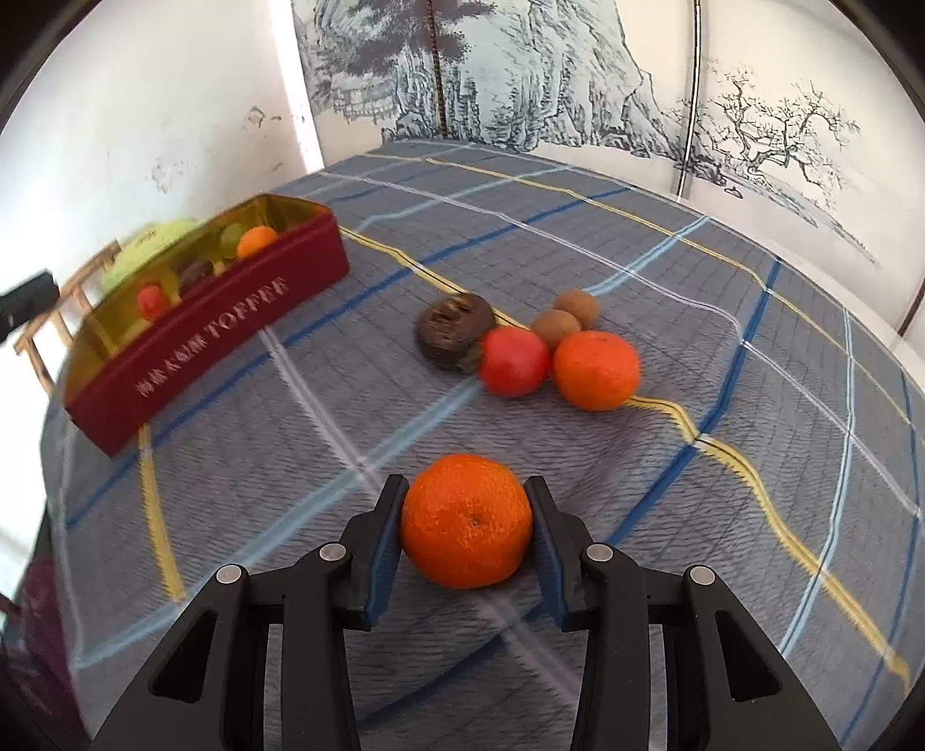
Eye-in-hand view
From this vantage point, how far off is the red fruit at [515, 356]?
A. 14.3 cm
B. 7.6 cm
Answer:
A
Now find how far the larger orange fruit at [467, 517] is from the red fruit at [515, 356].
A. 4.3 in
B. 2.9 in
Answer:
B
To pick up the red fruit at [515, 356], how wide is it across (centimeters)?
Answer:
2.8 cm.
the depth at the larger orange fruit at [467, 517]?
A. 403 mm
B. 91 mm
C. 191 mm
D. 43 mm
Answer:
B
